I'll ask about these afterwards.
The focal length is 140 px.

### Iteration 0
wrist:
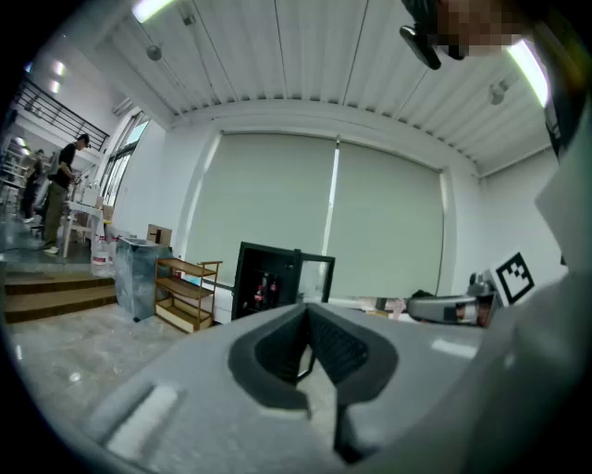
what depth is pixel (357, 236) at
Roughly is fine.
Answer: ~5 ft
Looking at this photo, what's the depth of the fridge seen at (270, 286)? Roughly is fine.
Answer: ~3 ft
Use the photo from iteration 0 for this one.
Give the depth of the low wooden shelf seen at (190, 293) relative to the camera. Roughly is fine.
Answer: ~4 ft
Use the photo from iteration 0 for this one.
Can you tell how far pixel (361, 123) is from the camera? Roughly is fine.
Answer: ~5 ft

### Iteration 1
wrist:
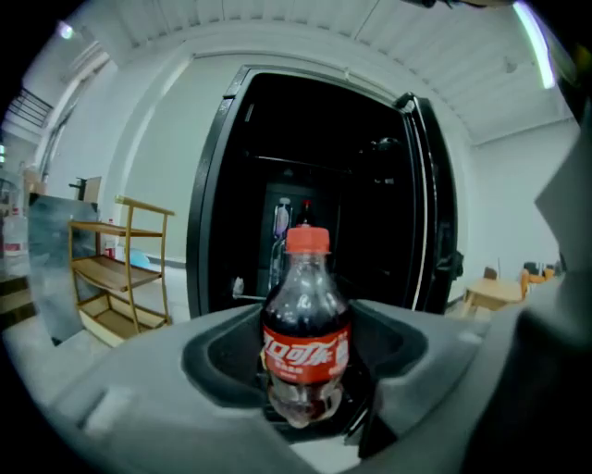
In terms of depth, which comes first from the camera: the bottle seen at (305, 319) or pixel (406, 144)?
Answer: the bottle seen at (305, 319)
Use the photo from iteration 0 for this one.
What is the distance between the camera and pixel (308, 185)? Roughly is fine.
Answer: ~5 ft
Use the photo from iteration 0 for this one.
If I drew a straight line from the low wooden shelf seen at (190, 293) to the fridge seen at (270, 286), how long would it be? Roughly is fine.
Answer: ~3 ft
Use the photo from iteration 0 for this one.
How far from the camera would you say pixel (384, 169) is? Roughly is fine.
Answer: ~5 ft
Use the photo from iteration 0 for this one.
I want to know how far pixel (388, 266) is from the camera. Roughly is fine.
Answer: ~5 ft
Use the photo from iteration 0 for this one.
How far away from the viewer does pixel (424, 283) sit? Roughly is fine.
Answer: ~5 ft
